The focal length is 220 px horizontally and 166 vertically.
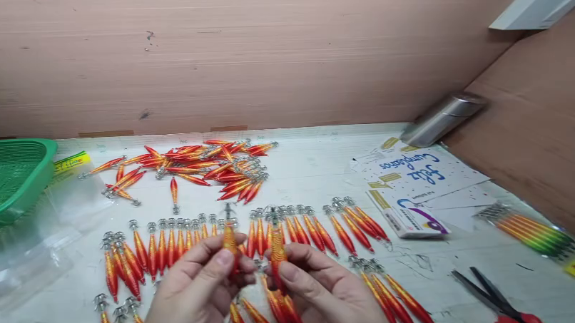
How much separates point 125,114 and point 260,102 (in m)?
0.29

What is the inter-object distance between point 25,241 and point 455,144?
94.9 centimetres

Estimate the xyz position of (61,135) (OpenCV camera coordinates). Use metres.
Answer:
(-0.513, -0.070, 0.387)

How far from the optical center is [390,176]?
609mm

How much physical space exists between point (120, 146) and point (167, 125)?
0.15 m

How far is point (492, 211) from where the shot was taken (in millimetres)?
588

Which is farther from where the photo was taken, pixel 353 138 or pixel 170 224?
pixel 353 138

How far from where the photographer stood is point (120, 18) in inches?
8.87

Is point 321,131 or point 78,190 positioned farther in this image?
point 321,131

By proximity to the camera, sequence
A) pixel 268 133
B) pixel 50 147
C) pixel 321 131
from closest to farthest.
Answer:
1. pixel 50 147
2. pixel 268 133
3. pixel 321 131

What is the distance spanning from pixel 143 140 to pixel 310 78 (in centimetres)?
42.2

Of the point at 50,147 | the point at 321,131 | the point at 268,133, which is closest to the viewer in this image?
the point at 50,147

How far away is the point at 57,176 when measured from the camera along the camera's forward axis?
1.297 ft

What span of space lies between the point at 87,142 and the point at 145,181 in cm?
21.7

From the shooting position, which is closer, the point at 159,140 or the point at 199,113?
the point at 199,113

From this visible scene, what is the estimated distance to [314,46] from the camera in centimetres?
38.0

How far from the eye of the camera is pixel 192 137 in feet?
1.70

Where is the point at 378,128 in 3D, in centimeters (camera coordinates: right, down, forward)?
(24.4, -13.4, 73.2)

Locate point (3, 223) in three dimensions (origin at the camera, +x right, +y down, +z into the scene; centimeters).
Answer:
(-48.1, 15.3, 28.9)

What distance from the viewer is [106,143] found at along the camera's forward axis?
1.481ft

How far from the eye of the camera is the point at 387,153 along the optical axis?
26.58 inches

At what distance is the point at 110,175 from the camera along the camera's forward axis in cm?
41.7

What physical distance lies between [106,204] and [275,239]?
0.36 meters
